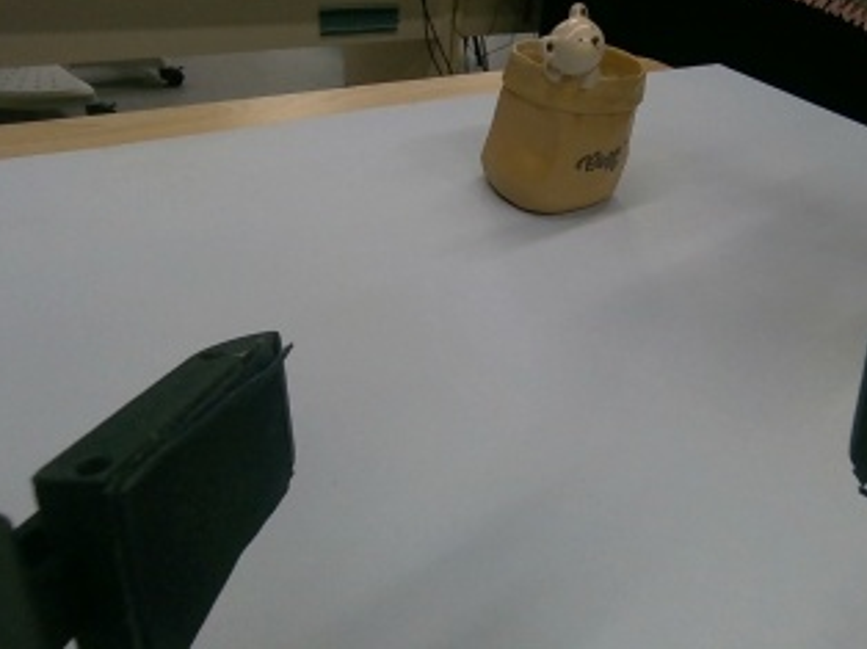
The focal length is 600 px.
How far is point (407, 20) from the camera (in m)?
1.53
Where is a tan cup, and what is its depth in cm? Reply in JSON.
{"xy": [553, 156], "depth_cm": 31.6}
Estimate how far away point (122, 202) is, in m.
0.29
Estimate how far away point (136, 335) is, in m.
0.23
